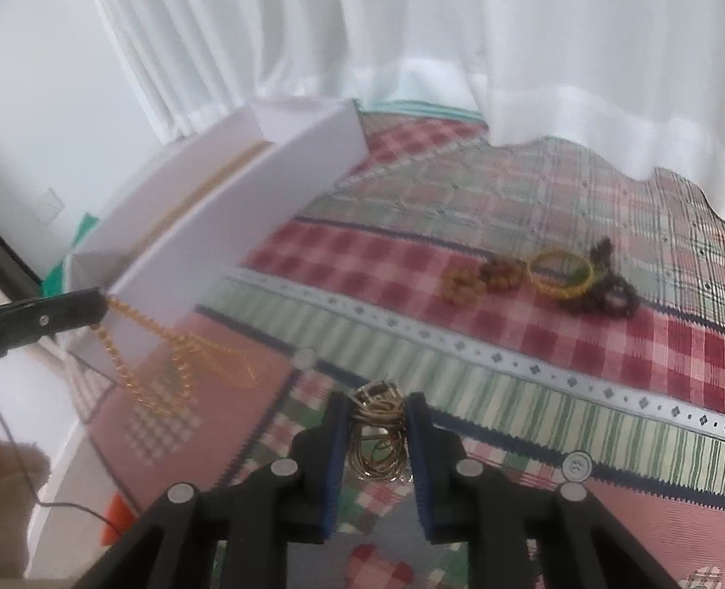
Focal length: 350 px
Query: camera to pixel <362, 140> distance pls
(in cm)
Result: 46.4 cm
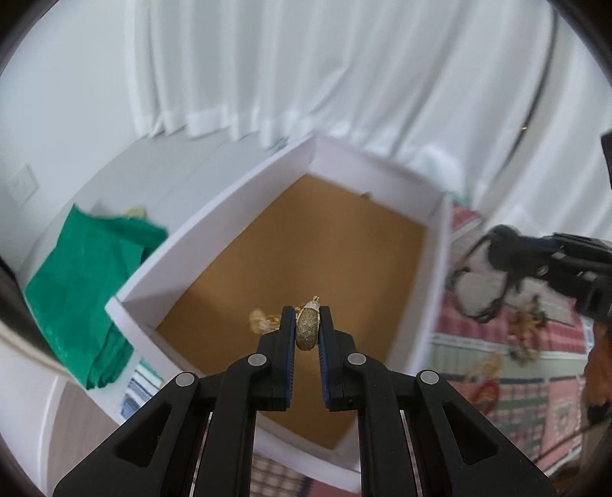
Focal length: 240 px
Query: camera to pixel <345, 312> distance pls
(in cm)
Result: 31.7 cm
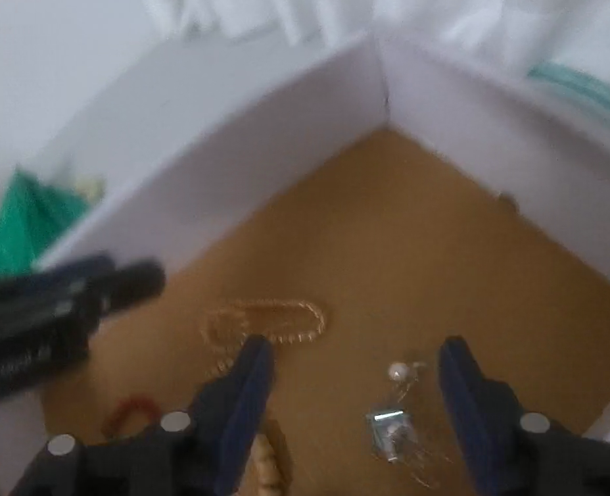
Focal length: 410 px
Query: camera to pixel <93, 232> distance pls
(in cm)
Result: 26.8 cm
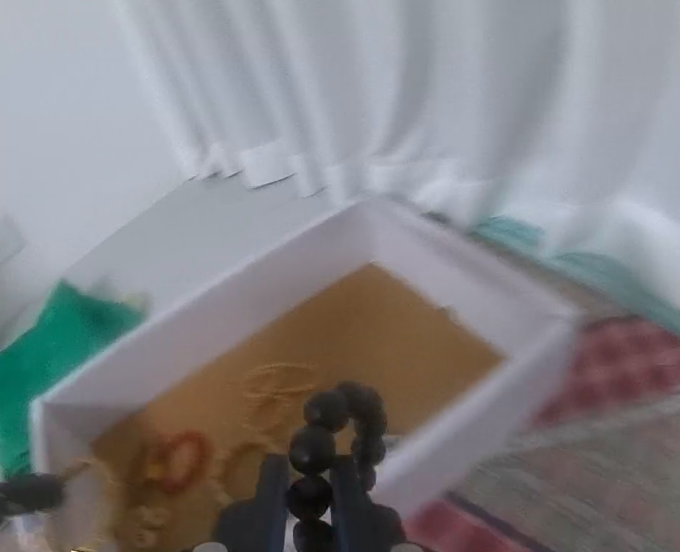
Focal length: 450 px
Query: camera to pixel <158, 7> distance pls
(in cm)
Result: 70.5 cm
